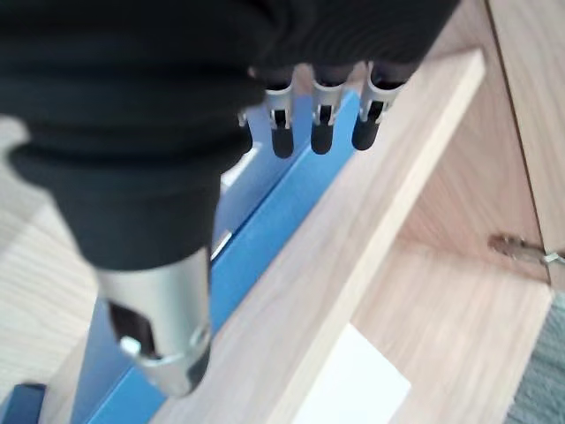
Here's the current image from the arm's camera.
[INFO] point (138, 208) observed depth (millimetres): 73
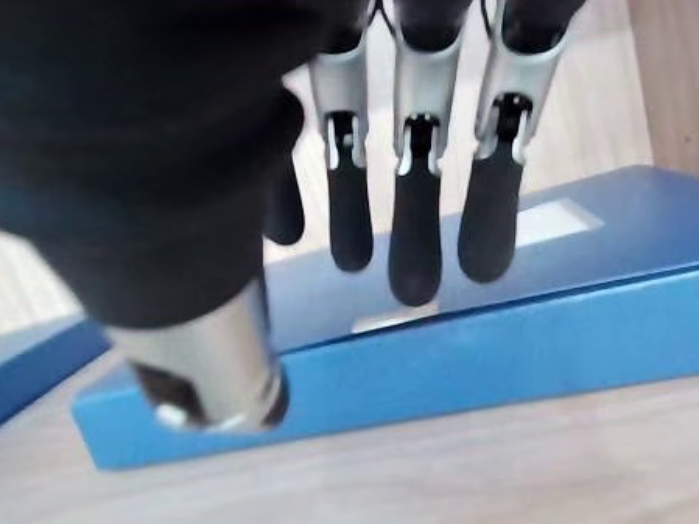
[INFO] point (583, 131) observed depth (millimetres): 400
